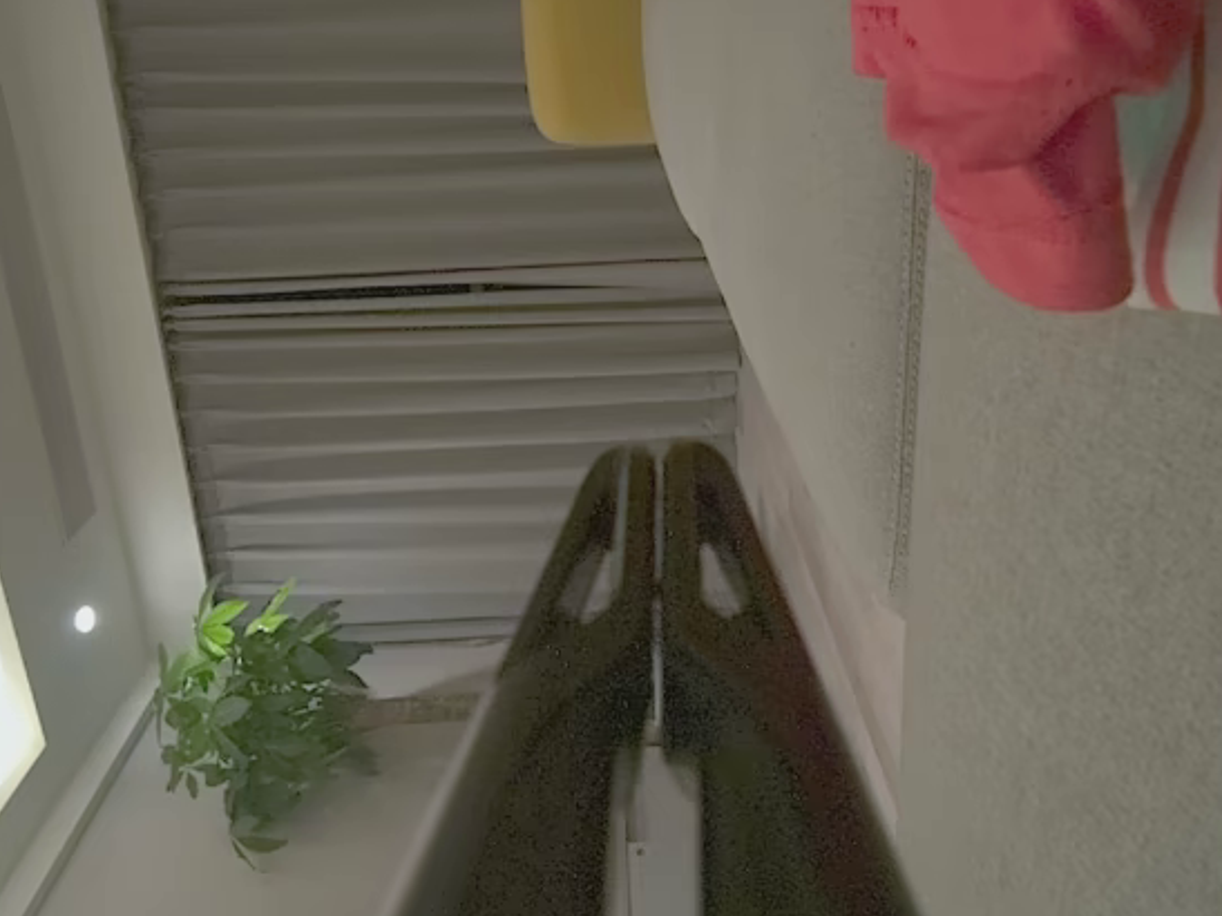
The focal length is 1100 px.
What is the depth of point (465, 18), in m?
3.540
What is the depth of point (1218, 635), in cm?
19.9
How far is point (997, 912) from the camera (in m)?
0.311
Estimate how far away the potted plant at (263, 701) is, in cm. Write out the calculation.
Real size ≈ 75.3 cm
Opposite edges: (168, 781), (343, 635)
Apparent size = √((343 - 168)² + (781 - 635)²) = 228 px
Distance = focal length × real size / apparent size = 1100 × 75.3 / 228 = 363.3 cm
